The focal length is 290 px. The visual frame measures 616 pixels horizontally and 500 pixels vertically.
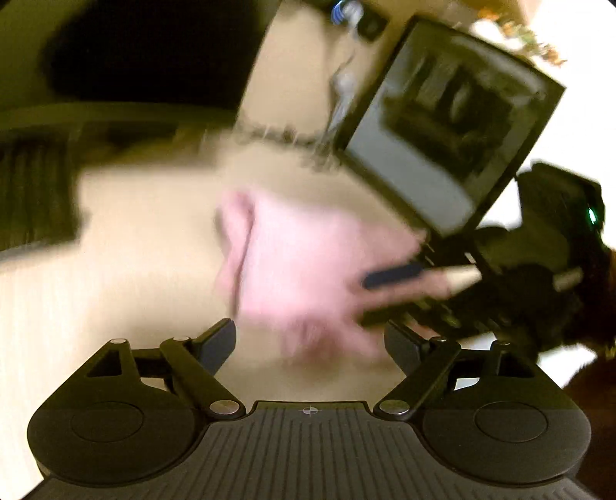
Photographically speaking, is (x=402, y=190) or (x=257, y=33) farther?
(x=402, y=190)

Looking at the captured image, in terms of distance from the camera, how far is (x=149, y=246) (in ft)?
0.88

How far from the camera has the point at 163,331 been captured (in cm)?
21.5

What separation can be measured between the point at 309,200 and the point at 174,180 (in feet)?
0.73

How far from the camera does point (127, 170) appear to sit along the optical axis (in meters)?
0.34

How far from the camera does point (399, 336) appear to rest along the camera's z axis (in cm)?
11.6

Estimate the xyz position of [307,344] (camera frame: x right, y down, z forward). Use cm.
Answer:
(0.0, 8.6, 26.9)

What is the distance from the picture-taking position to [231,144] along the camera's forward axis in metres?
0.52

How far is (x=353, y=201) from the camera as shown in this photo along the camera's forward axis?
0.56 m

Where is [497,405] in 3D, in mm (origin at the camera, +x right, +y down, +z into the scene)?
(47, 37, 53)

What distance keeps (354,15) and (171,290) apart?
573mm

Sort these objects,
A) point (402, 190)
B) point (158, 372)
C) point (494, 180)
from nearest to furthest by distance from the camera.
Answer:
point (158, 372) → point (494, 180) → point (402, 190)

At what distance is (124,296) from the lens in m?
0.22

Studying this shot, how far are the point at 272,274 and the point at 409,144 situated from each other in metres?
0.44

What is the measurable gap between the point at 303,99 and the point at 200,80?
397mm

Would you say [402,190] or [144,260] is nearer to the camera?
[144,260]

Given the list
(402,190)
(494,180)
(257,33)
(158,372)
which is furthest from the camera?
(402,190)

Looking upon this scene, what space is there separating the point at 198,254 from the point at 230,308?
74 mm

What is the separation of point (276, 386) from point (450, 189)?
0.48 metres

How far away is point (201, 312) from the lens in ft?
0.81

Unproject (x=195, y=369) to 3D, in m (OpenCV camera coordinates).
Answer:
(-0.033, 0.034, 0.076)

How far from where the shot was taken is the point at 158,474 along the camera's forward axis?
37 mm

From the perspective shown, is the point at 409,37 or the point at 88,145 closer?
the point at 88,145
